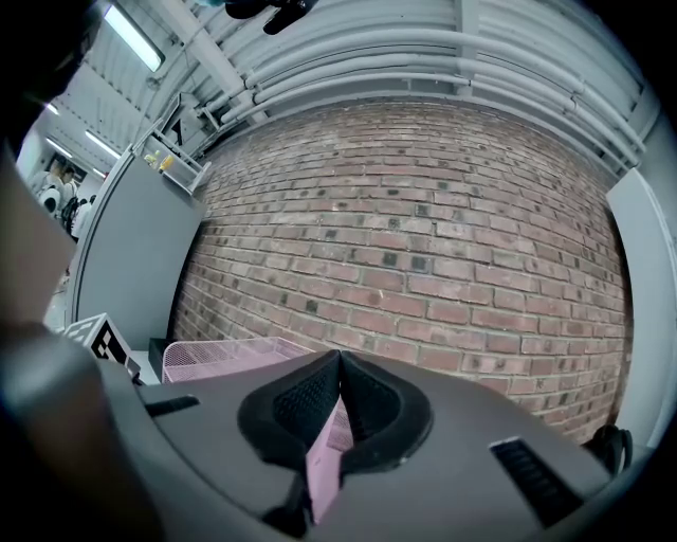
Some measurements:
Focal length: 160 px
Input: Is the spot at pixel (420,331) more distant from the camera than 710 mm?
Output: no
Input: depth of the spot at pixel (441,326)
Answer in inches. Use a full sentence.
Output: Along the camera's viewing axis, the spot at pixel (441,326) is 13.8 in out.
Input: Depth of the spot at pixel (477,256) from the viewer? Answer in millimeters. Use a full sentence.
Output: The camera is separated from the spot at pixel (477,256) by 365 mm.
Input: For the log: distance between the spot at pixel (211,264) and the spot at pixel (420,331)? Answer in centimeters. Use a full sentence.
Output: The distance of the spot at pixel (211,264) from the spot at pixel (420,331) is about 92.3 cm.
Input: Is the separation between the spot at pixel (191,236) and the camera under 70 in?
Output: yes
